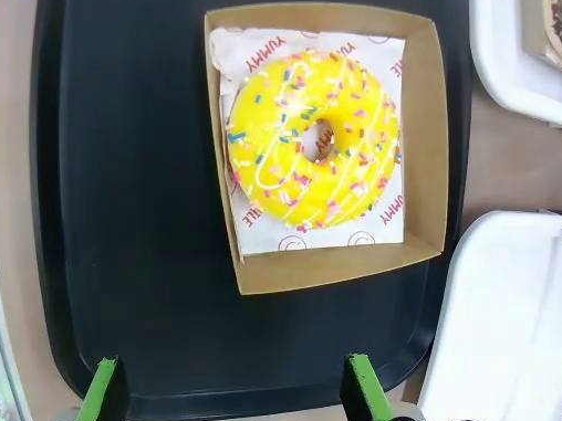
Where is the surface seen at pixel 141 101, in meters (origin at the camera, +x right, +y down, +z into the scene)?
(-0.075, -0.061, 0.203)

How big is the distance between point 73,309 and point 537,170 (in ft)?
1.220

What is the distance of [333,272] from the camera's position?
0.732 feet

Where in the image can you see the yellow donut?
[312, 143]

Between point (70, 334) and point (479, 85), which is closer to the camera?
point (70, 334)

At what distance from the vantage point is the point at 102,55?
0.192m

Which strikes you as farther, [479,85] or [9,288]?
[479,85]

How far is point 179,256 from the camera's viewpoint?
0.225 metres

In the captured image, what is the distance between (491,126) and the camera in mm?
274

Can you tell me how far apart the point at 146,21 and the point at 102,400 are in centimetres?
18.9

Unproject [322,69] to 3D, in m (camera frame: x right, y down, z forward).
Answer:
(0.021, -0.071, 0.191)

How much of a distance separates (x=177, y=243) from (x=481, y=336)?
0.861ft

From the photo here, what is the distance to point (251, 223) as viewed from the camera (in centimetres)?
22.8

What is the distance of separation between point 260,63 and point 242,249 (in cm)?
10.5

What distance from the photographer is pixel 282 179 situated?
7.79 inches

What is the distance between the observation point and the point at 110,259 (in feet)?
0.700

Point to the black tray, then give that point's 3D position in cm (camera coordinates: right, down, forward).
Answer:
(128, 188), at (-8.4, -1.3, 21.0)

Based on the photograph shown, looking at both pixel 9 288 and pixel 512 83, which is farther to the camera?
pixel 512 83

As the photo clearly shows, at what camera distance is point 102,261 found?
212 millimetres
